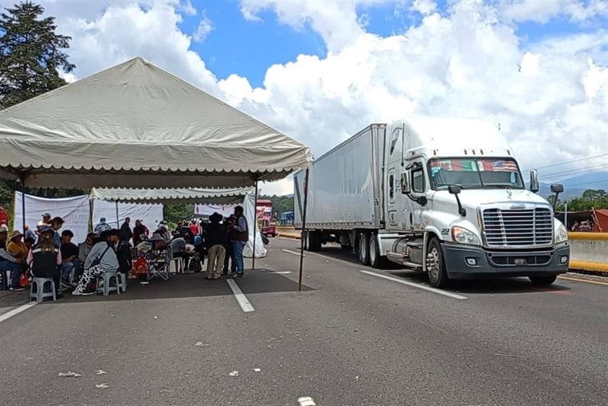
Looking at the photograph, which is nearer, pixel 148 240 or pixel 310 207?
pixel 148 240

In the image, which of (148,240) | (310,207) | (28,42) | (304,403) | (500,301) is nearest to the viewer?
(304,403)

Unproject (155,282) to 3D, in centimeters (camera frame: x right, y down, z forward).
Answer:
(-361, 193, 1422)

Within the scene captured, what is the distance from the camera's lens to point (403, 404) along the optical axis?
15.6 ft

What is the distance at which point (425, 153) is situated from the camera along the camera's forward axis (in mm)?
13055

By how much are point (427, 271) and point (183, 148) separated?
5.62 m

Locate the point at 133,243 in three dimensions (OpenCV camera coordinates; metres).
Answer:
(-5.53, 1.33, 19.00)

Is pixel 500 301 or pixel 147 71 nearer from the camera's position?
pixel 500 301

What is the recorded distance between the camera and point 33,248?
11.0 meters

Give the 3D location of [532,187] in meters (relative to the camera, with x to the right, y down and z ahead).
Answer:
(4.93, -0.34, 12.63)

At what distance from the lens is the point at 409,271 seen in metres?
16.1

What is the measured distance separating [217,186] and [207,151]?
266 inches

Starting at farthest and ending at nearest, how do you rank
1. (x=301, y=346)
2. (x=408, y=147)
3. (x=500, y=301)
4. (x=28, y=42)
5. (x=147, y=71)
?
(x=28, y=42) > (x=408, y=147) > (x=147, y=71) > (x=500, y=301) > (x=301, y=346)

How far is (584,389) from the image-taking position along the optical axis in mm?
5082

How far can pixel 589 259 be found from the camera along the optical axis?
1559cm

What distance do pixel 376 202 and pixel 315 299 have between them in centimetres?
670

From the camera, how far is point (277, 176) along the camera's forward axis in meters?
14.7

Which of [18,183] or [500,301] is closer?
[500,301]

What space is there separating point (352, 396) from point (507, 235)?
7062 millimetres

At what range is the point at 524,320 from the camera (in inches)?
324

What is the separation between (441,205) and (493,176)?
1419 mm

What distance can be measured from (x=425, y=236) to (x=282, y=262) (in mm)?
8149

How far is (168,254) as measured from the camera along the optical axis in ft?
50.6
